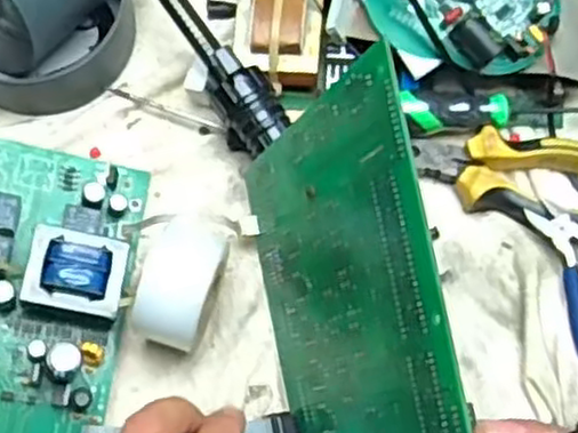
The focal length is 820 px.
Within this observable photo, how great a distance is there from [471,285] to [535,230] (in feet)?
0.142

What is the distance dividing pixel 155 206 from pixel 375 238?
17.0 cm

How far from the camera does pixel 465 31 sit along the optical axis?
1.425 feet

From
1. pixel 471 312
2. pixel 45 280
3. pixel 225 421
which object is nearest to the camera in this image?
pixel 225 421

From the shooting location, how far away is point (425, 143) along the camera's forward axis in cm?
45.7

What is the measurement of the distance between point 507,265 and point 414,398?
15.5 cm

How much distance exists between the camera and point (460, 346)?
0.426 m

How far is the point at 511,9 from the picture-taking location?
0.450m

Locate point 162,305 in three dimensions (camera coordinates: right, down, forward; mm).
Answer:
(-60, 42, 384)

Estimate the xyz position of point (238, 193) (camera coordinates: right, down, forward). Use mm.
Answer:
(-28, -12, 457)

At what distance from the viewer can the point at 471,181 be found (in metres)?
0.441

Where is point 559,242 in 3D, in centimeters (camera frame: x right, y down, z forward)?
(13.8, 1.4, 42.4)

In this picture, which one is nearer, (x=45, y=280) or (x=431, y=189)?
(x=45, y=280)

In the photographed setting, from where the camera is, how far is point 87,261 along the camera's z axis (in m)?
0.398

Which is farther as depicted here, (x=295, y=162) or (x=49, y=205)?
(x=49, y=205)

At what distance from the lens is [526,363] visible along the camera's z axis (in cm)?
41.9

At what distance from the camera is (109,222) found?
1.434ft

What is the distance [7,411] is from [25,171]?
0.127 m

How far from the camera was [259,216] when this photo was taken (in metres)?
0.432

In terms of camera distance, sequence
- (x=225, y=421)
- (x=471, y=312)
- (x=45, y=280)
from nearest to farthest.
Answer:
(x=225, y=421) → (x=45, y=280) → (x=471, y=312)

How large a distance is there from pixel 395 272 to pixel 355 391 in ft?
0.225

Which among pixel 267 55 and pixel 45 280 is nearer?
pixel 45 280

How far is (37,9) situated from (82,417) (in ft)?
0.670
